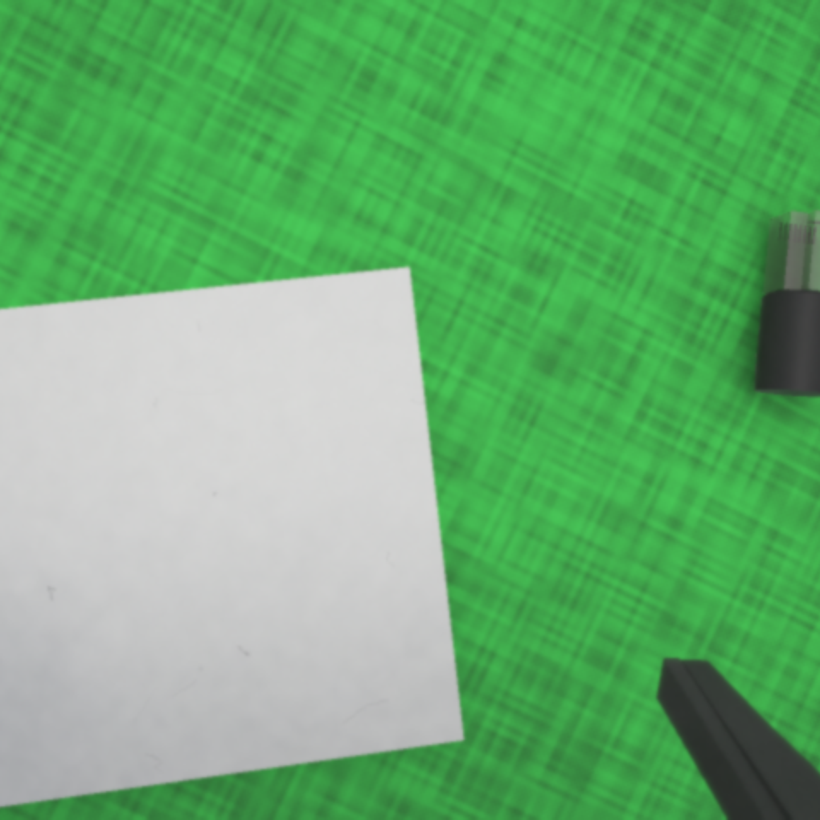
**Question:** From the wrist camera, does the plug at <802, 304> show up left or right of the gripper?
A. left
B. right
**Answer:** B

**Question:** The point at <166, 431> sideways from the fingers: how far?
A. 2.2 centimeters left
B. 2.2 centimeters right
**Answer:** A

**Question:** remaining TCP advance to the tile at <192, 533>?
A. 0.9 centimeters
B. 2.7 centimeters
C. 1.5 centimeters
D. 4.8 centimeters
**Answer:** D

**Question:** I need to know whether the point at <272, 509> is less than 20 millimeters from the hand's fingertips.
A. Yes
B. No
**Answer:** B

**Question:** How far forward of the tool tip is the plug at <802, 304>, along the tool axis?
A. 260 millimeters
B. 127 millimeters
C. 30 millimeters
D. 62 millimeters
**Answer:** D

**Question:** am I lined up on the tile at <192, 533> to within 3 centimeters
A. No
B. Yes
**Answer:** B

